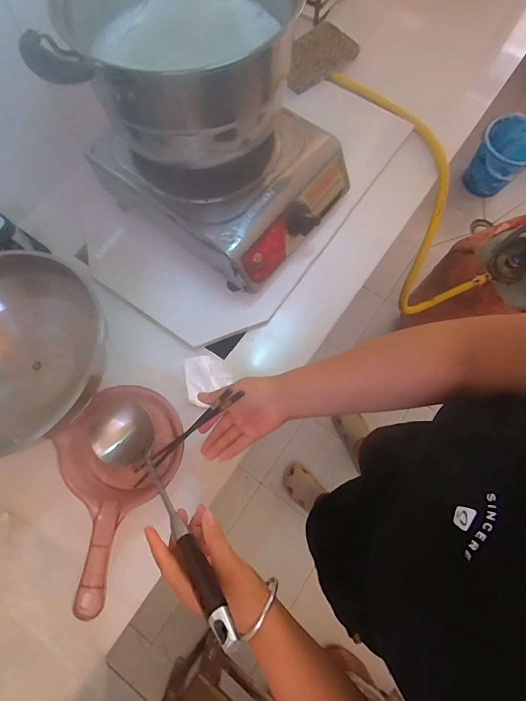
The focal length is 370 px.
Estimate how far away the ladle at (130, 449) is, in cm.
44.5
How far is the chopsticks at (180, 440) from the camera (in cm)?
50.6
